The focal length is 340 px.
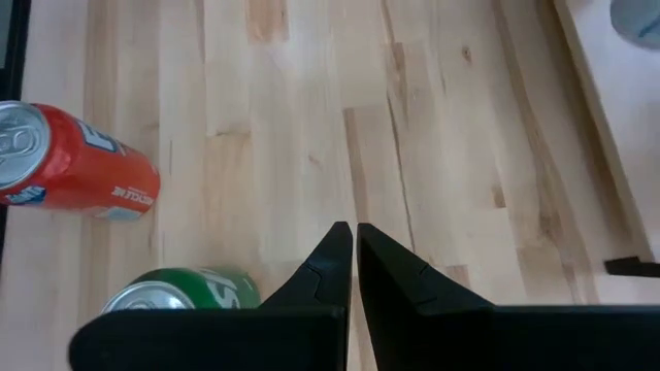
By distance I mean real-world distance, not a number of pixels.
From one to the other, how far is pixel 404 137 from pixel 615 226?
0.195 metres

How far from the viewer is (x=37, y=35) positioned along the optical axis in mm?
350

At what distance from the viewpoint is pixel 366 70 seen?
0.328 metres

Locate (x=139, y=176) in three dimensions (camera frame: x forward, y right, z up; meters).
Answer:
(0.272, -0.154, 0.005)

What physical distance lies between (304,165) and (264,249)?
0.083 meters

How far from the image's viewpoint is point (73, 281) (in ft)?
0.955

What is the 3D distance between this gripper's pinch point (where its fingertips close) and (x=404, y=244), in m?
0.191

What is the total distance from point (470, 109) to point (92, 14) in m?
0.404

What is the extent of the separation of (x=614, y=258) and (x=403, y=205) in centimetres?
18.1

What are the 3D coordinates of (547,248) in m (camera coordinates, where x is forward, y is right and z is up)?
(0.284, 0.186, -0.056)

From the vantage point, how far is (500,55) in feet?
1.071

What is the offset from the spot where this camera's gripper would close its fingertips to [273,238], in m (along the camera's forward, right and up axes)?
(0.185, -0.059, -0.030)

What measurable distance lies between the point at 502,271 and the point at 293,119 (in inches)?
9.00

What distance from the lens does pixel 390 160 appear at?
0.306 metres

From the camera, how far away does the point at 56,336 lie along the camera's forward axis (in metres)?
0.281

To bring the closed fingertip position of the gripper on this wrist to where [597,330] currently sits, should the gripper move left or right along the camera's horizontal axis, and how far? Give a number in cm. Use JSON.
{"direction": "right", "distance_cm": 1.8}

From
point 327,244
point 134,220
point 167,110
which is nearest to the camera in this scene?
point 327,244

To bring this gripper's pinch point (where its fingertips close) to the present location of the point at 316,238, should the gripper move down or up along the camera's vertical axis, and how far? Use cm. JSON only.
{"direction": "down", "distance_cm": 3.0}

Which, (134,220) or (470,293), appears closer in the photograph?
(470,293)

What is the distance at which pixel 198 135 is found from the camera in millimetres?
318

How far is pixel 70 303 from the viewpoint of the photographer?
287 millimetres

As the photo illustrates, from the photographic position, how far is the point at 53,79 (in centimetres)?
33.7

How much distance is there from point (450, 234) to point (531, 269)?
7.3 centimetres

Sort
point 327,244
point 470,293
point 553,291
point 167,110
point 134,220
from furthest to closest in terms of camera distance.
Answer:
point 167,110
point 134,220
point 553,291
point 327,244
point 470,293

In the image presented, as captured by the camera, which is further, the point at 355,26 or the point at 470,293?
the point at 355,26

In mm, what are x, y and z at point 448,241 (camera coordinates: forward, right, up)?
(288, 103, -51)

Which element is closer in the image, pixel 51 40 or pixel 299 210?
pixel 299 210
